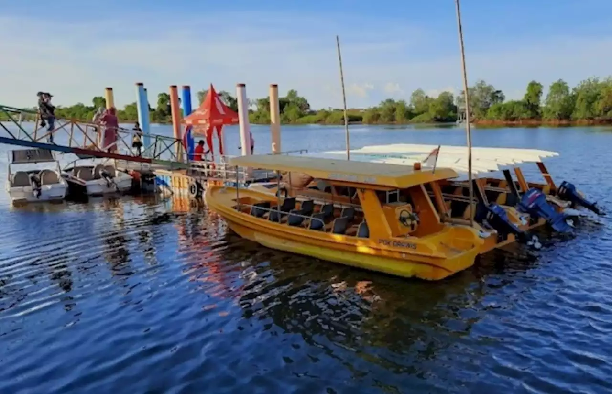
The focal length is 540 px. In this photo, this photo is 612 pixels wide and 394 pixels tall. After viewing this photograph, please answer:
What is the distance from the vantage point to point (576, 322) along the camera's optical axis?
986 cm

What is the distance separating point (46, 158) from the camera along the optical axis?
89.0 feet

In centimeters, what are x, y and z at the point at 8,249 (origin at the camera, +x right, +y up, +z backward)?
(-891, -157, -1606)

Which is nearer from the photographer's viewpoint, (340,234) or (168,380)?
(168,380)

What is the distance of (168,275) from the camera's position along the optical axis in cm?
1325

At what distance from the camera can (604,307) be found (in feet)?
34.2

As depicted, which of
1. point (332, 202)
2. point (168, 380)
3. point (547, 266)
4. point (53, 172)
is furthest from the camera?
point (53, 172)

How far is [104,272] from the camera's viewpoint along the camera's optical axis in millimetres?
13656

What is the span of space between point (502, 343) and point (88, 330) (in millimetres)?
7566

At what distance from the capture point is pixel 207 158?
2706cm

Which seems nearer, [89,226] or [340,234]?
[340,234]

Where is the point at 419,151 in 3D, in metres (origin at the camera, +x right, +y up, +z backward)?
(4.37, 1.76, -20.61)

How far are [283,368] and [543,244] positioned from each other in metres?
9.35

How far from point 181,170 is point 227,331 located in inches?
673

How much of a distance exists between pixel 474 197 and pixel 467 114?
3472 millimetres

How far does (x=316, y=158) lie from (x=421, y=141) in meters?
41.3

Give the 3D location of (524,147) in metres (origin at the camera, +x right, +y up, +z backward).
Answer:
(18.41, 4.21, -45.06)

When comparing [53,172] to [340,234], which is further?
[53,172]

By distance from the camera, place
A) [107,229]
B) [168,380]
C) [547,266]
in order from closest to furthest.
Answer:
[168,380] < [547,266] < [107,229]

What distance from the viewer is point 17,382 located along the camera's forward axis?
8.39 meters

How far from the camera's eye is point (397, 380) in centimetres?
813

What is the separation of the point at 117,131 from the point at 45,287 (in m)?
13.6

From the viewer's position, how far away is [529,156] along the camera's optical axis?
17.3 metres
